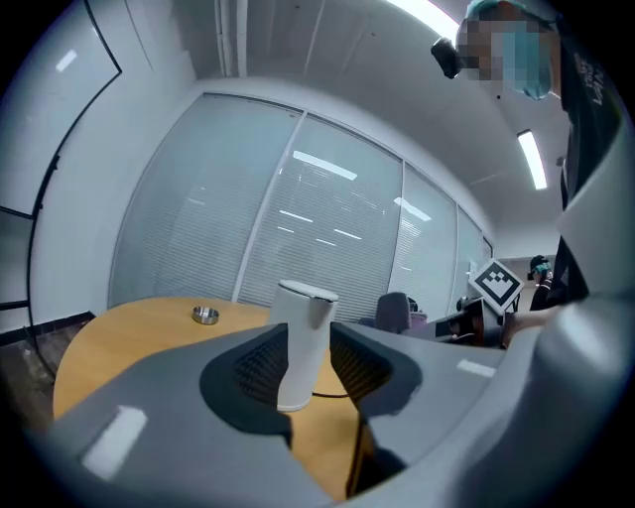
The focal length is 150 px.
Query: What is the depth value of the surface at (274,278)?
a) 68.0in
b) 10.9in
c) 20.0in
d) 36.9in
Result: d) 36.9in
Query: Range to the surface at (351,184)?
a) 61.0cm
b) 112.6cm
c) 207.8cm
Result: b) 112.6cm
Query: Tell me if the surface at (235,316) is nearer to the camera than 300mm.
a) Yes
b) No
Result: b) No
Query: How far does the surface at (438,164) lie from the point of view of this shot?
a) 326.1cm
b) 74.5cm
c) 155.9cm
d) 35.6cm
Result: c) 155.9cm
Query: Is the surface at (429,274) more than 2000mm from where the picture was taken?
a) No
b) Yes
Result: a) No
